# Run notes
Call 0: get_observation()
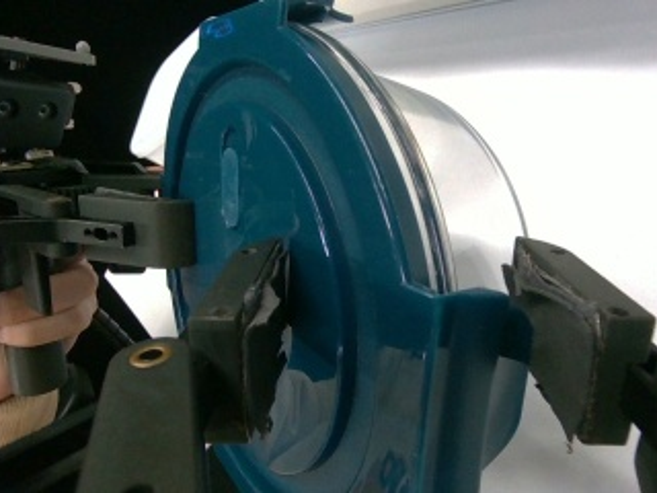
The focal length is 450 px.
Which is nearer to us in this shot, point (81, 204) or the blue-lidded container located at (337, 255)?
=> blue-lidded container located at (337, 255)
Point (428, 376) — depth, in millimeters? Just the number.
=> 73
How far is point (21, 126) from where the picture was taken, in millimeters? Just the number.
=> 205
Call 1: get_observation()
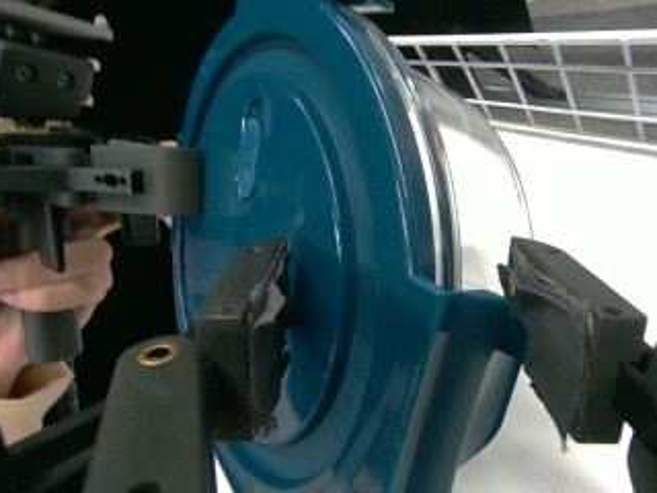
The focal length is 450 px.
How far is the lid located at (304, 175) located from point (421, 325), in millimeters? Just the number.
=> 45
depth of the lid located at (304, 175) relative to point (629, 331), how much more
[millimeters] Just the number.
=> 36
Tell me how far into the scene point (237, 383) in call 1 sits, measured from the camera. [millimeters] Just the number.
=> 70
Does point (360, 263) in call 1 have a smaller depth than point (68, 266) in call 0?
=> yes
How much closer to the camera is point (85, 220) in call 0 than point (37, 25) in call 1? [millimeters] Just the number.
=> 38
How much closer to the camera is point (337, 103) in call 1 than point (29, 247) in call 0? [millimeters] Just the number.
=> 86
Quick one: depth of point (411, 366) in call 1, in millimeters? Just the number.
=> 71
